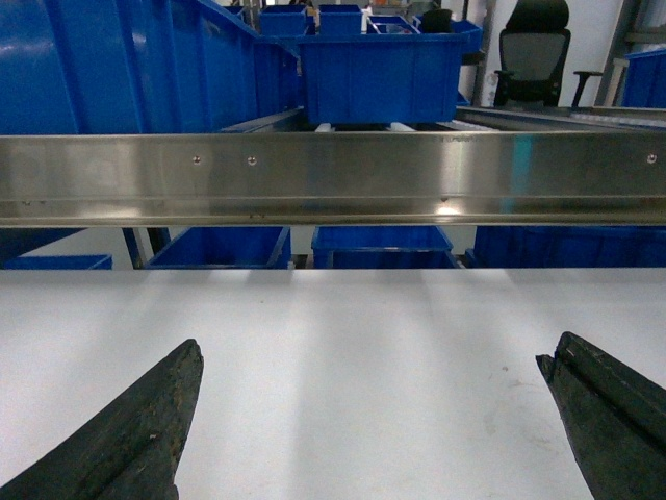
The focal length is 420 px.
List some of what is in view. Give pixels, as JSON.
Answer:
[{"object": "steel rail", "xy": [333, 172]}]

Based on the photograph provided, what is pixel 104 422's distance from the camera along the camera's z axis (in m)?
0.072

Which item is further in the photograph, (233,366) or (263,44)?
(263,44)

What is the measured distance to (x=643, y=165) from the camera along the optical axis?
44.3 cm

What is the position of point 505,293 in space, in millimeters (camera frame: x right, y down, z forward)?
(194, 39, 505)

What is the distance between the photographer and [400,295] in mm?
501

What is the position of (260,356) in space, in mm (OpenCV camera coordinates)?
(-80, 93, 408)

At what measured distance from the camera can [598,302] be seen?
48.9 cm

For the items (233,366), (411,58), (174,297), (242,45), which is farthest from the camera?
(411,58)

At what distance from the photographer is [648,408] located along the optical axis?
7.4cm

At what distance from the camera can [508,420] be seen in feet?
1.120

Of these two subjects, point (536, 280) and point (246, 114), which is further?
point (246, 114)

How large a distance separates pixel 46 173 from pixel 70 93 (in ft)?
0.279

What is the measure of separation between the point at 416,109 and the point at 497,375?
0.695 meters

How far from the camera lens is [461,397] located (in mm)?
363

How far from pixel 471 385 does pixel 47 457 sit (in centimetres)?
35.7

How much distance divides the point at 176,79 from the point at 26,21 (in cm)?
13.4

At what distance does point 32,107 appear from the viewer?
1.410 feet
